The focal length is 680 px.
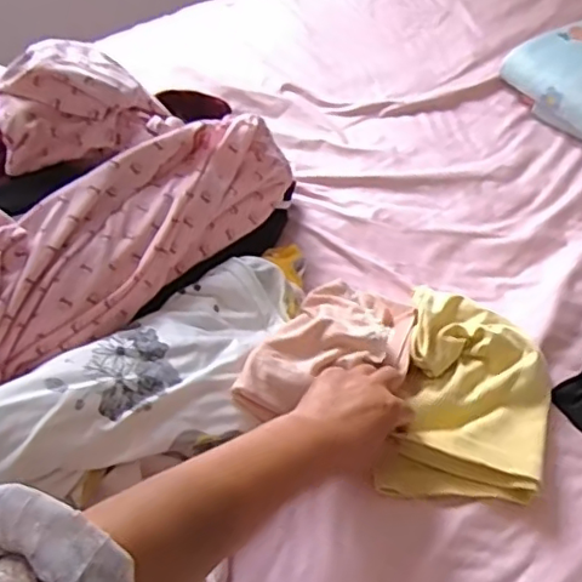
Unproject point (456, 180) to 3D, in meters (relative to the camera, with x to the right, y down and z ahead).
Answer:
(0.207, -0.138, 0.852)

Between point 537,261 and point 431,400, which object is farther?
point 537,261

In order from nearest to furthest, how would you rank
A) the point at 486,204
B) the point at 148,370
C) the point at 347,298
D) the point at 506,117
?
the point at 148,370, the point at 347,298, the point at 486,204, the point at 506,117

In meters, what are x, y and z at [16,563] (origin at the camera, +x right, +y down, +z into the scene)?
(-0.141, 0.140, 0.343)

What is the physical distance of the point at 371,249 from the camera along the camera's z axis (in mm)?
789

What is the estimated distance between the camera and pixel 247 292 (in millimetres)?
685

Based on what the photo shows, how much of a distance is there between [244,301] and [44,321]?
0.619 feet

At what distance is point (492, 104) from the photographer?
975 millimetres

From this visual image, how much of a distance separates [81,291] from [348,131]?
0.474 metres

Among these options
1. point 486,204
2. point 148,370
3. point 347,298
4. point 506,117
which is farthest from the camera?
point 506,117

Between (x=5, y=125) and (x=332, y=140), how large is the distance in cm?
42.5

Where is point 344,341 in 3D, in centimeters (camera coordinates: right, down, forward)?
(5.1, 4.8, 63.8)

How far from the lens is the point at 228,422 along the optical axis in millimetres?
577

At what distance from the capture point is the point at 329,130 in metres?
0.932

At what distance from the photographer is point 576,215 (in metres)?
0.811

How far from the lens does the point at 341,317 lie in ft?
2.182

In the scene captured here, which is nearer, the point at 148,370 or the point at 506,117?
the point at 148,370

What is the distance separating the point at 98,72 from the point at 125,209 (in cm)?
14.9

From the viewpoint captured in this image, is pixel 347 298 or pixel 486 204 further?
pixel 486 204

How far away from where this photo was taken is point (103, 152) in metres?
0.686

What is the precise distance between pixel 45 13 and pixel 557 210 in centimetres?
121.2

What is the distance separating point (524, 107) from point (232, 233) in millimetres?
500

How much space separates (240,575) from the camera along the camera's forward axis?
55.2 cm
